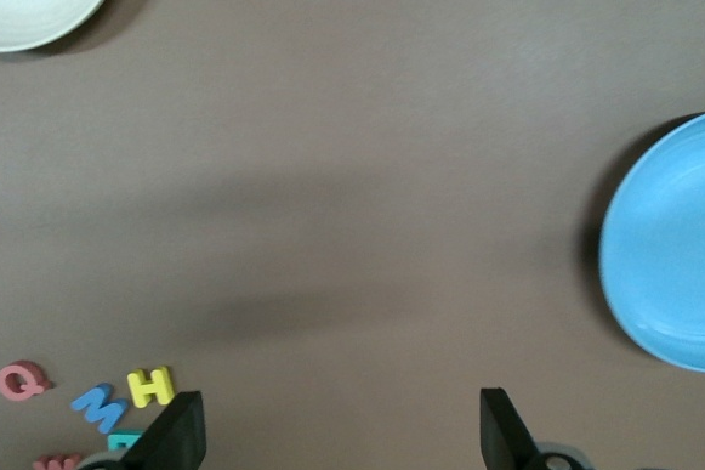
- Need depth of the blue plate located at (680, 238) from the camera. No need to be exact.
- 35 centimeters
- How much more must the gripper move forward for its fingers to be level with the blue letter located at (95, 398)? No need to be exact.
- 21 centimeters
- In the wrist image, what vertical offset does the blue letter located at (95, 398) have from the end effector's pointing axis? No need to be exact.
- 11 centimeters down
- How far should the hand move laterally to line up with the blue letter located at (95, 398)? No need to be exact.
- 22 centimeters to the left
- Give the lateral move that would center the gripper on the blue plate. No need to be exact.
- 24 centimeters to the right
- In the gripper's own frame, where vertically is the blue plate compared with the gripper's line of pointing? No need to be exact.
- 3 centimeters up
